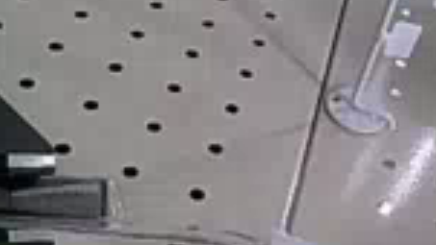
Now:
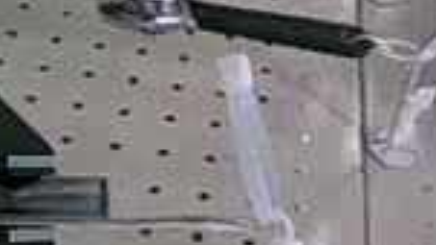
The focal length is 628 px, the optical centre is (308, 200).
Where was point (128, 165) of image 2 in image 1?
[2, 48]
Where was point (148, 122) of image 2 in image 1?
[51, 11]
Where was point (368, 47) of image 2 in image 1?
out of view
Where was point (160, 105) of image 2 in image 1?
out of view
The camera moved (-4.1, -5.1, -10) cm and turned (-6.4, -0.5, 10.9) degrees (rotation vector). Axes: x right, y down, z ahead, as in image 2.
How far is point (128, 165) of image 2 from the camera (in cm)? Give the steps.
Same point in image 1: (2, 48)
Lens distortion: small
Without the rotation = (2, 48) rotated by (6.4, 0.5, -10.9) degrees = (-30, 35)
Shift in x = -30 - 128 = -158 px
Pixels from centre = -30 - 308 = -338 px
Depth = (focal length · move right - pixels from centre · move ahead) / shift = (628 · (-4.1) - (-338) · (-10)) / (-158) = (-2574.8 - 3380) / (-158) = -5954.8 / (-158) = 37.7 cm
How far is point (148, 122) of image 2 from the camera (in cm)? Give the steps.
Same point in image 1: (51, 11)
Lens distortion: small
Without the rotation = (51, 11) rotated by (6.4, 0.5, -10.9) degrees = (9, -13)
Shift in x = 9 - 148 = -139 px
Pixels from centre = 9 - 308 = -299 px
Depth = (focal length · move right - pixels from centre · move ahead) / shift = (628 · (-4.1) - (-299) · (-10)) / (-139) = (-2574.8 - 2990) / (-139) = -5564.8 / (-139) = 40.0 cm
